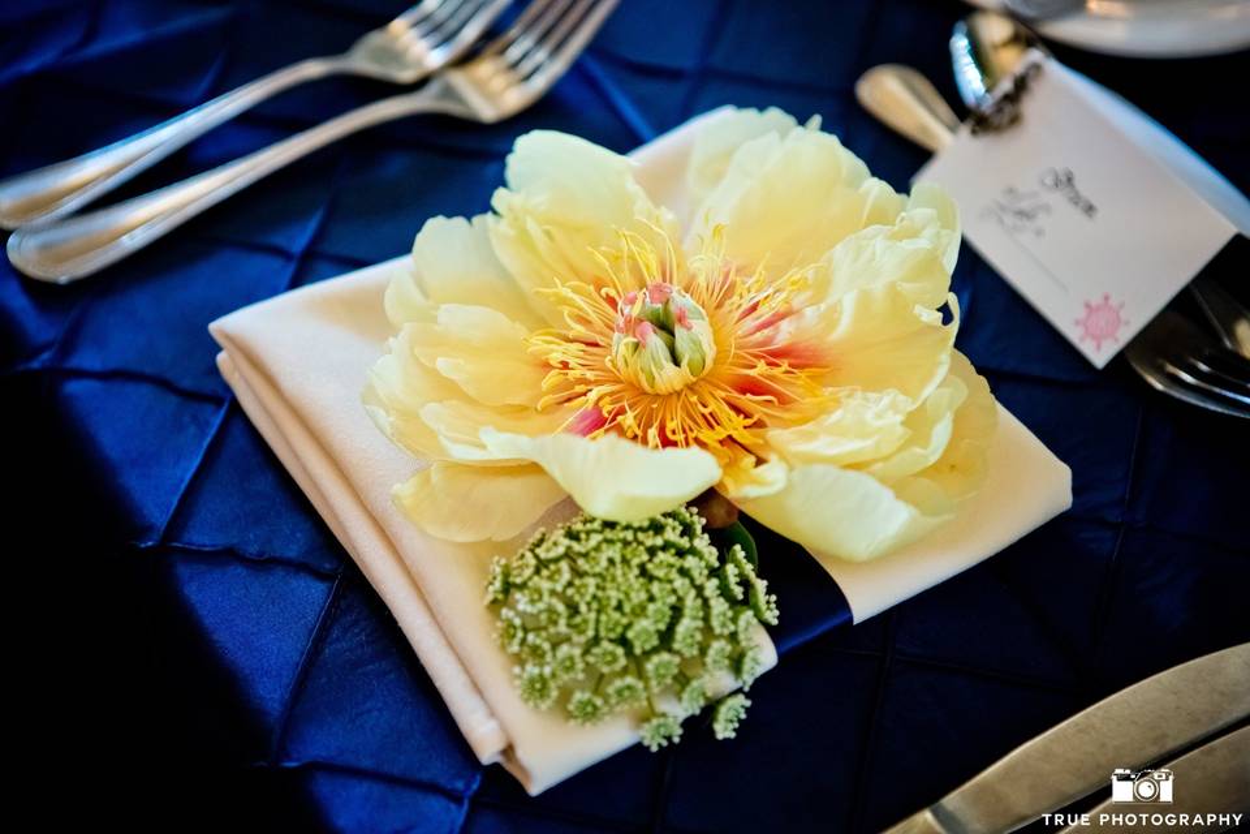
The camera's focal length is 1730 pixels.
**Question:** Which is nearer to us in this shot, the white folded napkin at column 444, row 580 or the fork handle at column 192, row 196?
**Answer:** the white folded napkin

**Question:** What would you say the width of the white folded napkin at column 444, row 580 is?
**Answer:** 14.6 centimeters

**Question:** Check the length of the fork handle at column 192, row 196.
**Answer:** 13.1 centimeters

**Question:** How big is the yellow peony flower at column 688, row 344 along its longest side?
**Answer:** 12.8 centimeters

